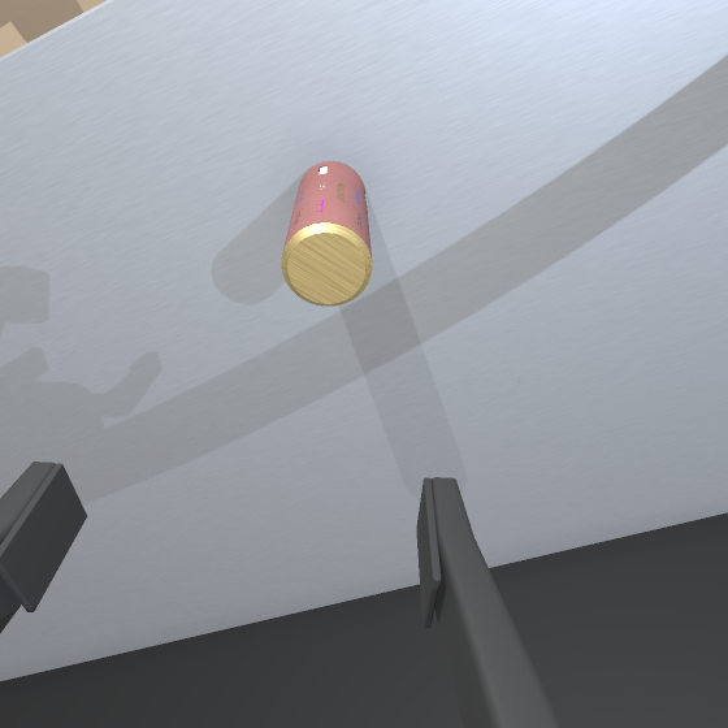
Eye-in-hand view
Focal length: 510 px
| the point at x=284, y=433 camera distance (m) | 0.552 |
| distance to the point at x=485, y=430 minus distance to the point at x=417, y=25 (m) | 0.224 |
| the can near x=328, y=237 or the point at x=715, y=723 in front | can near x=328, y=237 |
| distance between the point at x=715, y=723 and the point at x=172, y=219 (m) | 0.707 |
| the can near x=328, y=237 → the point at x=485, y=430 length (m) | 0.349 |
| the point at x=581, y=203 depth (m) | 0.409 |
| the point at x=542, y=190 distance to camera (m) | 0.402 |
